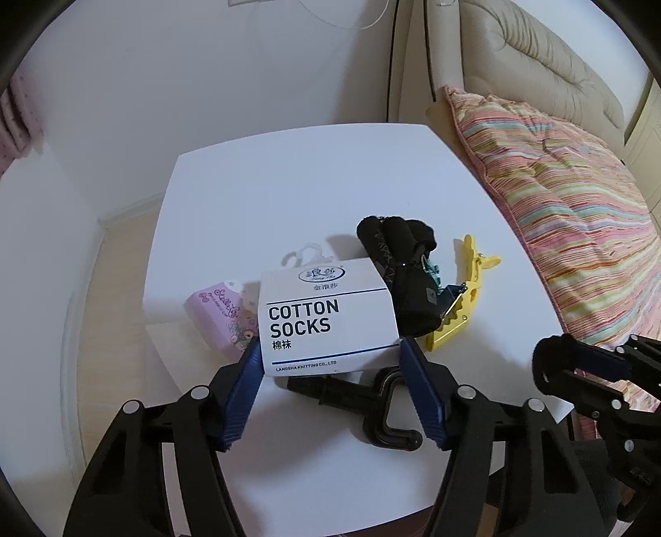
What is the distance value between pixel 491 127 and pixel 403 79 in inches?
14.20

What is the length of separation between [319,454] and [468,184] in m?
0.284

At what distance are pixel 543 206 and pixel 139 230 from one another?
1269 mm

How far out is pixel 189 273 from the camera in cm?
17.4

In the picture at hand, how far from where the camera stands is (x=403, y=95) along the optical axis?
61.0cm

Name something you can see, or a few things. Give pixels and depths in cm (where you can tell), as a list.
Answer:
- black plastic hook (364, 403): 12.5 cm
- clear plastic hanger hook (305, 254)
- rolled black sock (403, 276): 14.1 cm
- pink printed paper label (217, 318): 13.7 cm

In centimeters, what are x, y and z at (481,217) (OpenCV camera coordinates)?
(14.5, -6.1, 21.4)

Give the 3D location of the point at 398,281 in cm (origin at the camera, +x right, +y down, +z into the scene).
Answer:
(3.7, 0.1, 14.1)

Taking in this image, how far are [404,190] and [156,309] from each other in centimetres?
23.7

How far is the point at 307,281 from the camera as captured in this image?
0.133 m

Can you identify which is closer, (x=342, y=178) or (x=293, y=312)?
(x=293, y=312)

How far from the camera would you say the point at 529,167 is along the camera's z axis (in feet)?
1.220

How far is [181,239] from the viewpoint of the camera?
0.623 ft

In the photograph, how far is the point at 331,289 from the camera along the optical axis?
0.413ft

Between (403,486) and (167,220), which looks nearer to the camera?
(403,486)

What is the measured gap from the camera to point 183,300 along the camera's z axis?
0.534 feet

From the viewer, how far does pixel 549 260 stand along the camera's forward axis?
31.1cm

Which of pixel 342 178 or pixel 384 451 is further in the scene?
pixel 342 178
